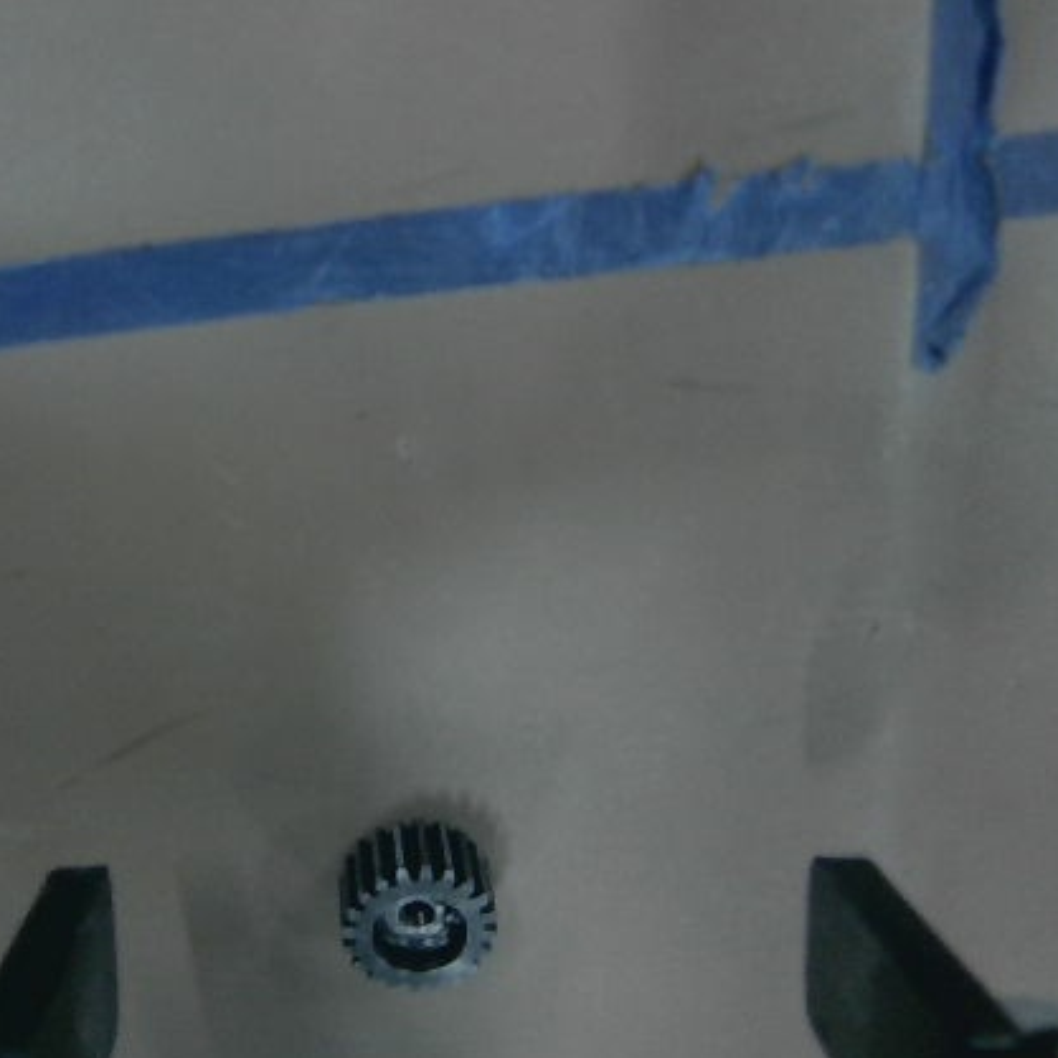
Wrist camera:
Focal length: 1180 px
How wide should I open the fingers to get around the bearing gear? Round it. -> 2 cm
depth of the bearing gear
Round it. -> 16 cm
